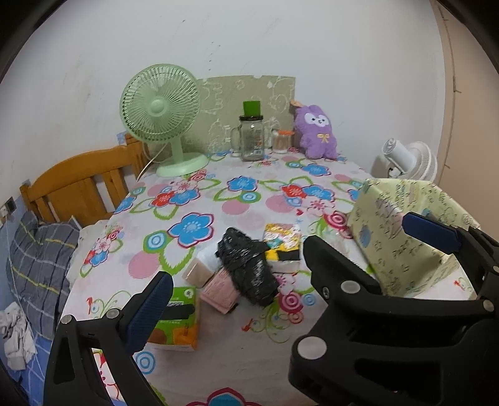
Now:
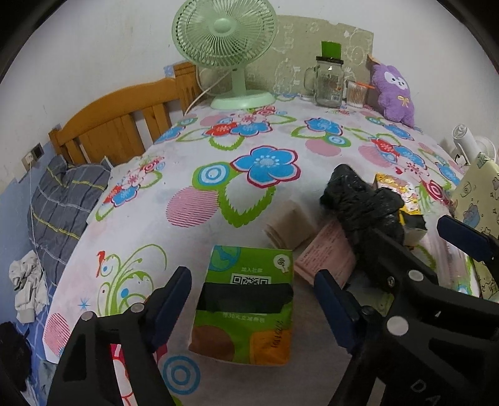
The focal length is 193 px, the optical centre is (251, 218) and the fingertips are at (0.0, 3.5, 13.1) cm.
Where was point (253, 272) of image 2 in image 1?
[174, 299]
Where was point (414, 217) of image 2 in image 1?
[289, 252]
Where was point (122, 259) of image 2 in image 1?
[104, 301]
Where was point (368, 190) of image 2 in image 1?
[240, 244]
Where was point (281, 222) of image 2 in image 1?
[190, 271]
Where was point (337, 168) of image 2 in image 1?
[227, 231]
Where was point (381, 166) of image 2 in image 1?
[283, 213]
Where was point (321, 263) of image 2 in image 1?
[216, 292]
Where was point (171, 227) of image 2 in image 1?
[132, 279]
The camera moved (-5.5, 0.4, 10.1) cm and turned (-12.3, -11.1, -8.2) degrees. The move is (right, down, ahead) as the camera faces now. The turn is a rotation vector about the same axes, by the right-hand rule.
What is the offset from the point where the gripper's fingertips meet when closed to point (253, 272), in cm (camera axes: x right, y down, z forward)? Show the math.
Match in image 1: (174, 299)
Lens distortion: too large to triangulate
Depth by eye ≈ 11.0 cm
Right of the camera = (x - centre x) · depth / focal length = (253 - 251) · 11.0 / 193 = 0.1 cm
Down from the camera = (y - centre y) · depth / focal length = (272 - 218) · 11.0 / 193 = 3.1 cm
From the fingertips = (right, down, depth) - fingertips = (0.1, 3.1, 11.0) - (0.0, 3.5, 13.1) = (0.1, -0.4, -2.1) cm
Is that point where the fingertips would close? yes
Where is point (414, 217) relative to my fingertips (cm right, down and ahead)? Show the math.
Match in image 1: (289, 252)
Lens distortion: too large to triangulate
Depth by eye ≈ 12.5 cm
Right of the camera ≈ 14.4 cm
Down from the camera ≈ -0.1 cm
From the fingertips = (right, down, depth) - fingertips = (14.4, -0.1, 12.5) - (0.0, 3.5, 13.1) = (14.4, -3.6, -0.6) cm
Is that point where the fingertips would close? no
